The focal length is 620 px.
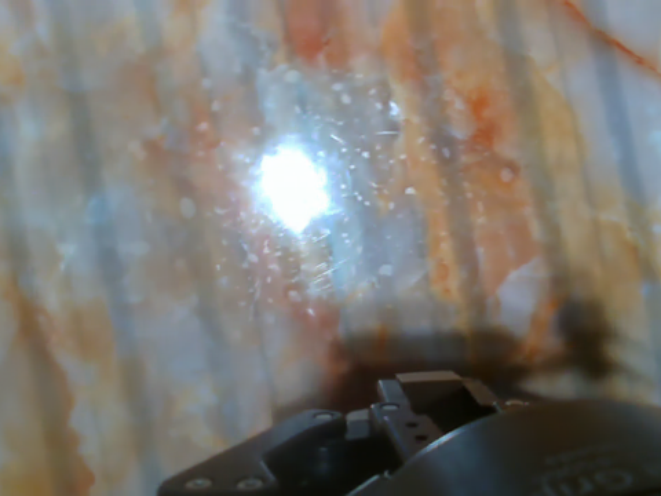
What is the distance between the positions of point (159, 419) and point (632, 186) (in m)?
0.273

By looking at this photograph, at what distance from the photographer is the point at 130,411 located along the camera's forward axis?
32.2cm

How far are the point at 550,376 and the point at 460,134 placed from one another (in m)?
0.134

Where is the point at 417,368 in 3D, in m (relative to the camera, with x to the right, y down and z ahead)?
(0.045, 0.063, 0.324)

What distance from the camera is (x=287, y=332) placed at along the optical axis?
0.323 meters

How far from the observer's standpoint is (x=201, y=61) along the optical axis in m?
0.325

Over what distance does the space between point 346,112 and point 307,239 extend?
0.069 meters

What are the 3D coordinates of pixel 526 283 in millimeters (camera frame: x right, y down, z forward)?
(102, 18, 324)

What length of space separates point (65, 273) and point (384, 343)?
0.558 ft

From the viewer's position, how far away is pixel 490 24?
12.79 inches

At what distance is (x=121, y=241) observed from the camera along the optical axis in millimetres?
323

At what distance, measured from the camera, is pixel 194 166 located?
324 millimetres

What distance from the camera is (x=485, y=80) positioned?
32.5 centimetres

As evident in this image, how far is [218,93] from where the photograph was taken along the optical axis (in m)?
0.325

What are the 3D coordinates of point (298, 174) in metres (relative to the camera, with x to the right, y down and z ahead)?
(-0.017, -0.038, 0.325)

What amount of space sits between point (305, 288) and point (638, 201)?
0.585 ft

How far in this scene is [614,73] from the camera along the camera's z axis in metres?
0.326

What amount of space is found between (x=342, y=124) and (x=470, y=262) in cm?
9.8
